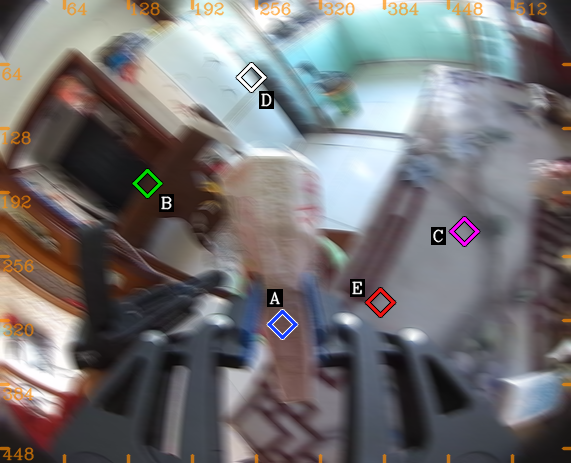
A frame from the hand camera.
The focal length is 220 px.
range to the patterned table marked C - 0.203 m
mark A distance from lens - 0.113 m
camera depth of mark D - 1.338 m
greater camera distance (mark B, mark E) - mark B
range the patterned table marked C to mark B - 0.612 m
